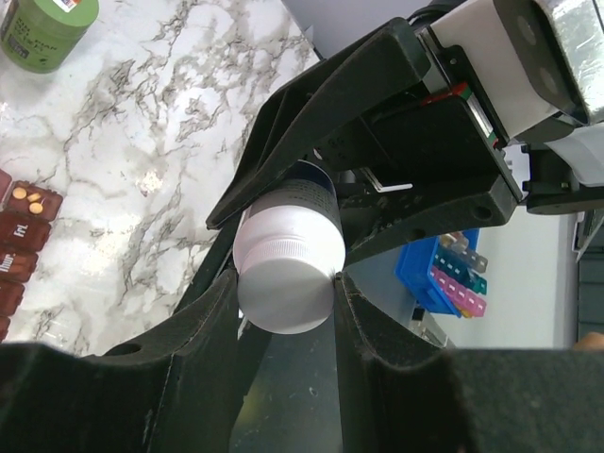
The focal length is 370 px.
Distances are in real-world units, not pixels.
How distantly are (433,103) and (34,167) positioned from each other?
36.8cm

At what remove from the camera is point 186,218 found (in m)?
0.463

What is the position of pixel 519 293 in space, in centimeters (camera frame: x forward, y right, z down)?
(217.2, 127.4, 36.8)

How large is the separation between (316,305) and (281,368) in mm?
460

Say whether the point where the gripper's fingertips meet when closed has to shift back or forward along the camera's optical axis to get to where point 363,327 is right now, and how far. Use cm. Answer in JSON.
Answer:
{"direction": "back", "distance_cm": 6.3}

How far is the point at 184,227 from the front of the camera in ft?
1.508

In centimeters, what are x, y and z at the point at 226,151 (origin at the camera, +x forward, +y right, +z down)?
(51.3, -10.9, -11.0)

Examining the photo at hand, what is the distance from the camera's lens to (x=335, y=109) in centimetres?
15.0

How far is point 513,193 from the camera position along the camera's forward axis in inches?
6.29

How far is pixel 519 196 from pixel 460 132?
0.134 feet

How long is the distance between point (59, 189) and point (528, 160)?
20.29 inches

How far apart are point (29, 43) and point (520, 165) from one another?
51.2 cm

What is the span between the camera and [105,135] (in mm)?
396

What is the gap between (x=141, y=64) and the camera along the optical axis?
0.429 meters

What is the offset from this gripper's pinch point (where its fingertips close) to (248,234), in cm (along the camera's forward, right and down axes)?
(0.6, -1.7, -1.7)

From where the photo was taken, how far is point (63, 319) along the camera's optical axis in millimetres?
358

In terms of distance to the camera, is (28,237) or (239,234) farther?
(28,237)

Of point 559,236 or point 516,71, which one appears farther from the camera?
point 559,236

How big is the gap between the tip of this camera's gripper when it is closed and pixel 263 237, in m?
0.019

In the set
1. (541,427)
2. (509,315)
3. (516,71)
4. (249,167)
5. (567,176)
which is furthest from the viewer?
(509,315)

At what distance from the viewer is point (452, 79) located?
0.480 feet

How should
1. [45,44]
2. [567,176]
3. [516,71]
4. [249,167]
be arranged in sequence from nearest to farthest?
[516,71] < [249,167] < [45,44] < [567,176]

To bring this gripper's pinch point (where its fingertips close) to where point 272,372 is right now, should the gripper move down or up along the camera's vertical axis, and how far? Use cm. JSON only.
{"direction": "down", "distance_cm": 19.1}

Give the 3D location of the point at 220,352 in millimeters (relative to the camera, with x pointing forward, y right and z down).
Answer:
(99, -23, 33)

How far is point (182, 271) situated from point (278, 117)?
0.322 meters

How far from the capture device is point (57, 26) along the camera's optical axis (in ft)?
0.924

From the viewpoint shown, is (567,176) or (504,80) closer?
(504,80)
